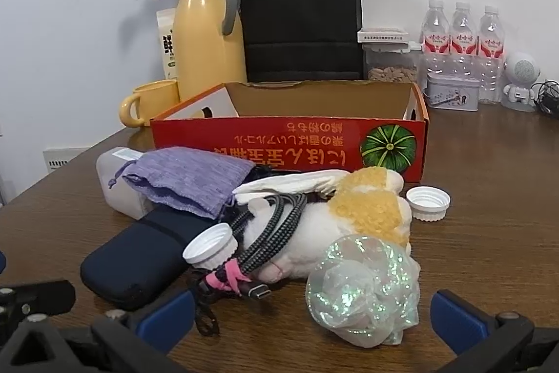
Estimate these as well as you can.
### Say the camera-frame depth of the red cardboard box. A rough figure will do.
38 cm.

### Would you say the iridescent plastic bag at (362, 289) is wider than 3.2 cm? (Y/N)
Y.

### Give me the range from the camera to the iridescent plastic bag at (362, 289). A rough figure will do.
18 cm.

